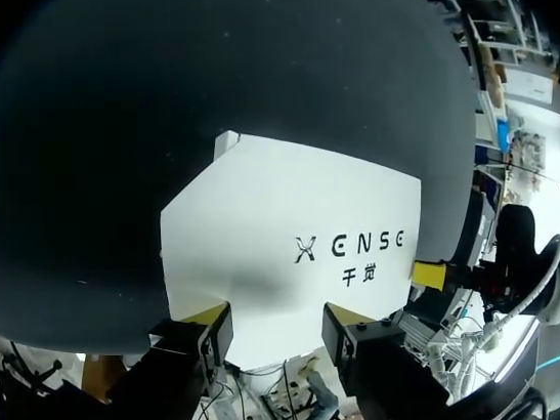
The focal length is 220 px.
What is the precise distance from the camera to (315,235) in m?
0.14

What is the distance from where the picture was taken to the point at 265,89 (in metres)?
0.14

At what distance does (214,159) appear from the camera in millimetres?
135

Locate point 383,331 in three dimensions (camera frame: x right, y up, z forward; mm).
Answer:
(42, -48, 69)

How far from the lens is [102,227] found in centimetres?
10.7

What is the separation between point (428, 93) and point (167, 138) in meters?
0.36

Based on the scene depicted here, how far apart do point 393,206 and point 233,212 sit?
14.4 cm

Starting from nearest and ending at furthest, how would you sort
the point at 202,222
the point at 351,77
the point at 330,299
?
the point at 202,222 < the point at 330,299 < the point at 351,77

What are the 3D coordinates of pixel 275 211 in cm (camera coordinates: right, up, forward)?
(-0.2, -0.1, 12.2)

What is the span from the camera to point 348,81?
173mm

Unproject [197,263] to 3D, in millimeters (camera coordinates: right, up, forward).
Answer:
(-43, -27, 104)

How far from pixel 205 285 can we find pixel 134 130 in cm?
10.5

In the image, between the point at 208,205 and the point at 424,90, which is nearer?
the point at 208,205

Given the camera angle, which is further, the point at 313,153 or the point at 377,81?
the point at 377,81

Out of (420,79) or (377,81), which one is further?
(420,79)

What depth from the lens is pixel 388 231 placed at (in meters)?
0.18

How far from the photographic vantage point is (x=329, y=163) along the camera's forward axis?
136 mm

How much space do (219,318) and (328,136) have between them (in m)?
0.16

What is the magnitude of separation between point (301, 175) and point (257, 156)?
0.097 feet

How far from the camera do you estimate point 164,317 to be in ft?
0.46

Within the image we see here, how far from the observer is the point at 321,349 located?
62.14 inches

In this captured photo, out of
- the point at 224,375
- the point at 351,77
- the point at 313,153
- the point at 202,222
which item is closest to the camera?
the point at 202,222

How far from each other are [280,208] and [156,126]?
0.310ft
